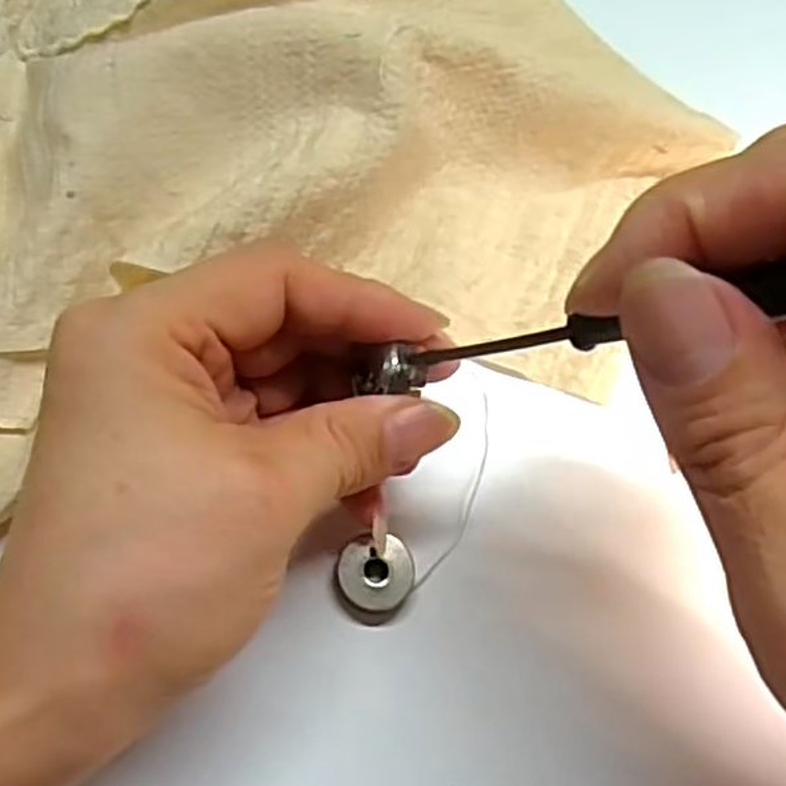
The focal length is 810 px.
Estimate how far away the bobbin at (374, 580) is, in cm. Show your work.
Edge pixels: (388, 534), (388, 615)
Real size ≈ 2.2 cm
Apparent size = 615 - 534 = 81 px
Distance from the camera = focal length · real size / apparent size = 810 · 2.2 / 81 = 22.0 cm
